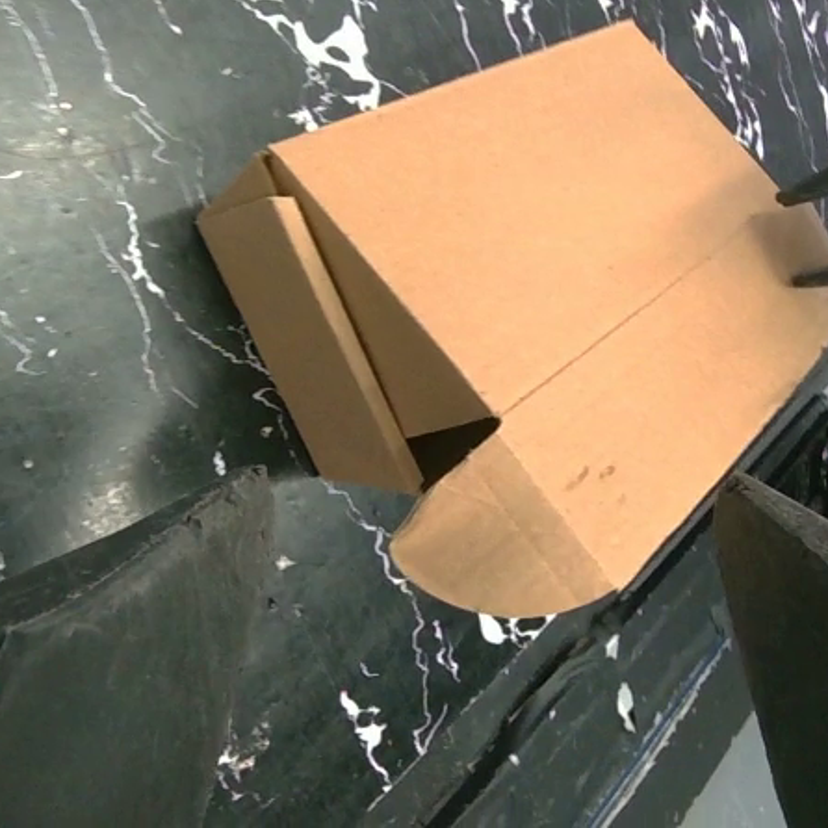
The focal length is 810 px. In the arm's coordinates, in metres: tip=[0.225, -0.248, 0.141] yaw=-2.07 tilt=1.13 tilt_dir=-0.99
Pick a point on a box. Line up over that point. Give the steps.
Box: pixel (509, 253)
Going straight down, the gripper lands at: (194, 463)
Gap right in the picture ≈ 0.052 m
Gap up in the picture ≈ 0.059 m
Picture right, in the arm's axes = (cos(yaw), sin(yaw)) = (cos(-2.07), sin(-2.07)) = (-0.479, -0.878)
Picture up, in the arm's axes = (-sin(yaw), cos(yaw)) = (0.878, -0.479)
Move = gap right × picture right + gap up × picture up = 0.052 × (-0.479, -0.878) + 0.059 × (0.878, -0.479) = (0.027, -0.074) m
New position = tip + move = (0.225, -0.248) + (0.027, -0.074) = (0.252, -0.322) m
Length of the move = √(0.027² + (-0.074)²) = 0.079 m
Already lined up (within 0.02 m)? 0.079 ≥ 0.02, so no
